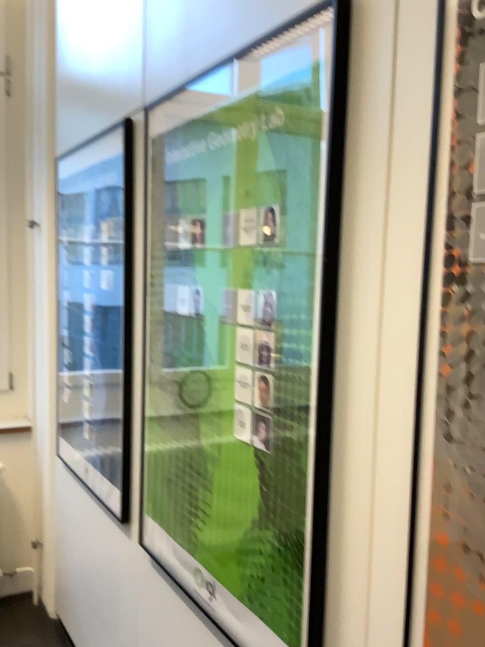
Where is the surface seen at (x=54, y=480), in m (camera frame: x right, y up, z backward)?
(-0.84, -0.71, -3.03)

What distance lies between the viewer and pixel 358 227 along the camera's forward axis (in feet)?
3.78

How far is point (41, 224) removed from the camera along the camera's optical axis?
9.09ft

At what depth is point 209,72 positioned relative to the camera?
1.62 m

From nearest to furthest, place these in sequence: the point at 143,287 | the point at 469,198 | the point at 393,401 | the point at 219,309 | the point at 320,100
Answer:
1. the point at 469,198
2. the point at 393,401
3. the point at 320,100
4. the point at 219,309
5. the point at 143,287

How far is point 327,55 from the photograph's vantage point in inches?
46.6

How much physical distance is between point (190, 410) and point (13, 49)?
2.51 m

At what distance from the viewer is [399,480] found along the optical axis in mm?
1057

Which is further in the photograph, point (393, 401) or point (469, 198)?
point (393, 401)

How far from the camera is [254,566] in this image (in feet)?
4.63

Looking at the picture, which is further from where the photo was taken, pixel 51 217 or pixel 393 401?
pixel 51 217

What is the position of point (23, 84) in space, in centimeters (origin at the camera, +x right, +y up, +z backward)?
(-107, 116, -333)

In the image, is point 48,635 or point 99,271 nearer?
point 99,271

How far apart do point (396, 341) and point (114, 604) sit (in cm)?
171

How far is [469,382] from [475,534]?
20 centimetres

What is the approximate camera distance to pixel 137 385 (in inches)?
77.0

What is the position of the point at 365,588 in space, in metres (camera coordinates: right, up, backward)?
(0.21, -0.44, -1.13)

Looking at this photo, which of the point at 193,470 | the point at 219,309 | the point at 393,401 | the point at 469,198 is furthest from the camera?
the point at 193,470

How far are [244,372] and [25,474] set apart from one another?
2406 mm

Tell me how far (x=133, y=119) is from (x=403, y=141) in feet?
3.90

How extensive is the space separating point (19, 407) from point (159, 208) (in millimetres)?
2111

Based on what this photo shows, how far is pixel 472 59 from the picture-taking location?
2.95 ft

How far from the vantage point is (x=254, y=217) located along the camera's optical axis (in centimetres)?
140
